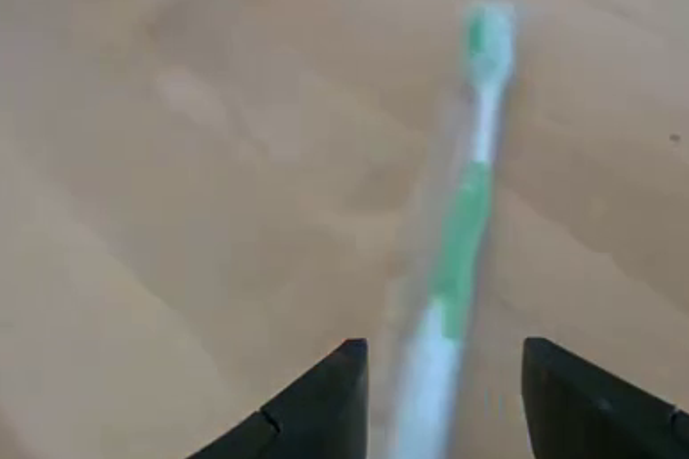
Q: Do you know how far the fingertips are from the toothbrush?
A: 1.6 inches
